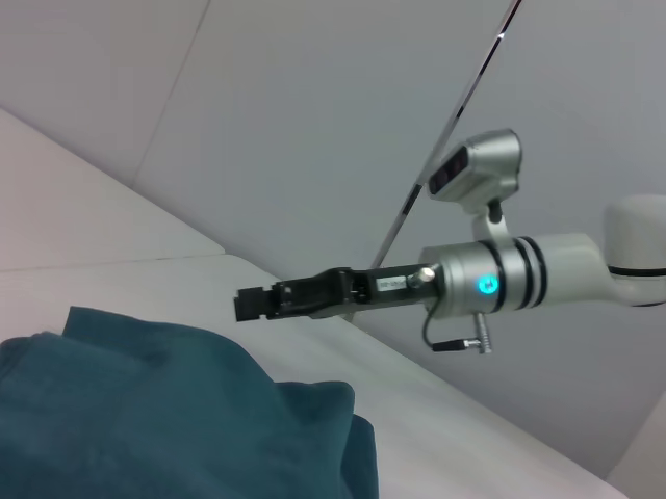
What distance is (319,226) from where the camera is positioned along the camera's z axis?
0.865 meters

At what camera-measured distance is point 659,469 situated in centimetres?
76.7

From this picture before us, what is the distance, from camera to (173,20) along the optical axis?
0.912 m

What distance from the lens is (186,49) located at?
90.9 cm

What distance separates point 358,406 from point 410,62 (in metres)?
0.446

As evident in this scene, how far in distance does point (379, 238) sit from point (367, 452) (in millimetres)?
404

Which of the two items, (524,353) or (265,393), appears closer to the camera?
(265,393)

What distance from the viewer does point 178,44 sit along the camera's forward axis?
91.3 cm

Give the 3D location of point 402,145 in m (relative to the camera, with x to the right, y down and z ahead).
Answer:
(0.098, -0.141, 0.820)

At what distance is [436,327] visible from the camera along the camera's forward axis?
82.8cm

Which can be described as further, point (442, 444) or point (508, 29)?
point (508, 29)

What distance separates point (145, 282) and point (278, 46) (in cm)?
40.3

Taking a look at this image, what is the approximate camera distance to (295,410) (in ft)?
1.520

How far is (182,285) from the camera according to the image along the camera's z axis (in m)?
0.678

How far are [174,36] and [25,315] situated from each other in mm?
573

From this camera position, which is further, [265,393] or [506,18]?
[506,18]

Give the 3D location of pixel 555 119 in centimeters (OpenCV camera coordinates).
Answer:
(27.2, -16.1, 76.1)
